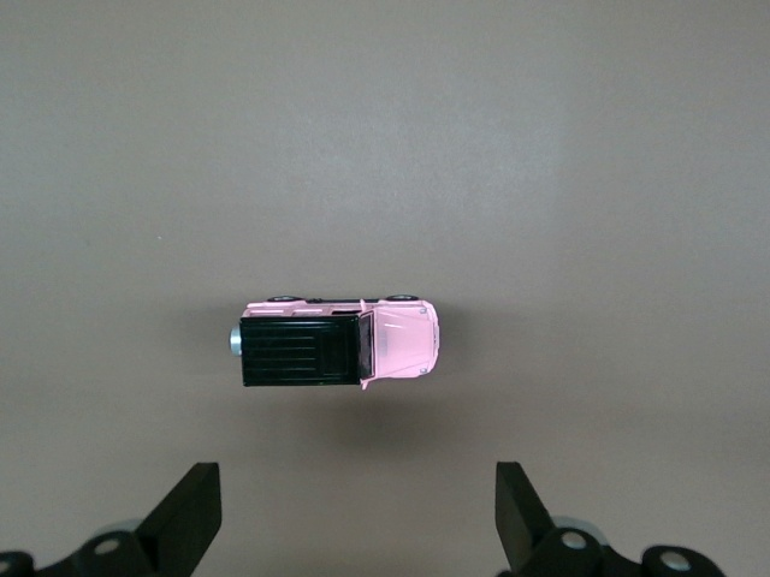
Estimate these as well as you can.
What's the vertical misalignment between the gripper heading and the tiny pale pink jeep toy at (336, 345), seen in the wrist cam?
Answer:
2.2 cm up.
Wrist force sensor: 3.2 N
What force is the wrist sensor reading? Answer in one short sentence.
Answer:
The wrist force sensor reads 3.2 N.
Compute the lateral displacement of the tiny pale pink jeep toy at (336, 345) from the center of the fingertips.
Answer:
2.1 cm to the left.
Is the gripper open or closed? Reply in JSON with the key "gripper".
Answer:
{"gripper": "open"}
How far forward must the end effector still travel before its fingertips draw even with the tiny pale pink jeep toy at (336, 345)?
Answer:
11.2 cm.
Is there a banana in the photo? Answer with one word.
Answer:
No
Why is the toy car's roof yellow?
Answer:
The roof is black, not yellow.
